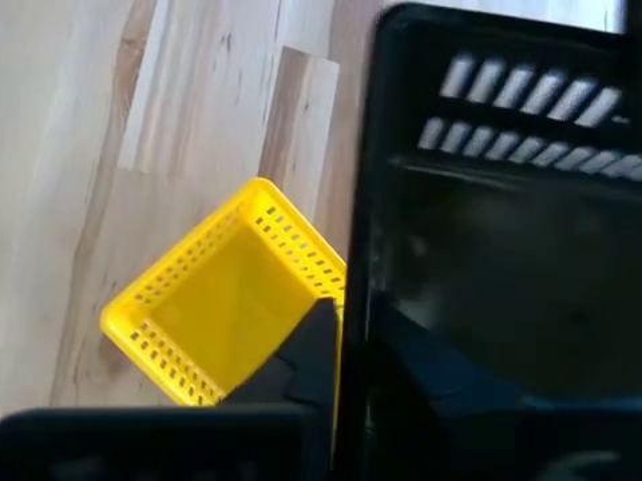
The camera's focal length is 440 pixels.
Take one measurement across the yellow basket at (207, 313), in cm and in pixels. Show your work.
Real size ≈ 11.4 cm
Opposite edges: (151, 378), (317, 232)
Size in the image = √((317 − 151)² + (378 − 232)²) = 221 px
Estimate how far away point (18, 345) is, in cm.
24.8
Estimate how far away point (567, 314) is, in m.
0.15
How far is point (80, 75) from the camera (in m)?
0.27
